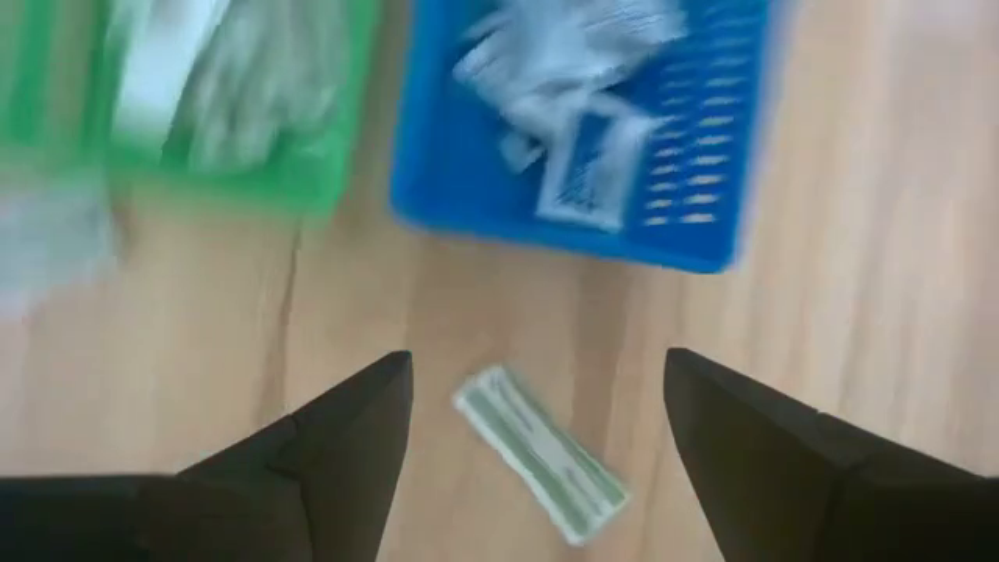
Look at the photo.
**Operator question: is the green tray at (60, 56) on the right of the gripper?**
No.

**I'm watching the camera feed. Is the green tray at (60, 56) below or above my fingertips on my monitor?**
Above.

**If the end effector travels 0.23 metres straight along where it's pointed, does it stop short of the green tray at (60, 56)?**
No.

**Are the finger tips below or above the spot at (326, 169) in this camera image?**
Below.

